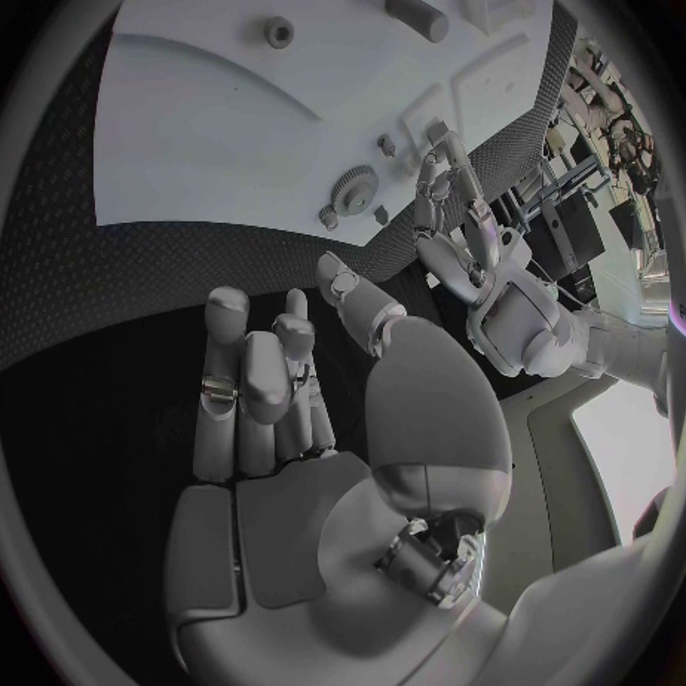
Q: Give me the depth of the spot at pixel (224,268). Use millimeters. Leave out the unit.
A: 210
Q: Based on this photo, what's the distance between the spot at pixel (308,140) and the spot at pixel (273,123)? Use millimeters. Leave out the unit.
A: 34
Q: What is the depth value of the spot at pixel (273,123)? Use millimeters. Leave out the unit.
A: 102
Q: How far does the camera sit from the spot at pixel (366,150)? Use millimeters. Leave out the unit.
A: 166
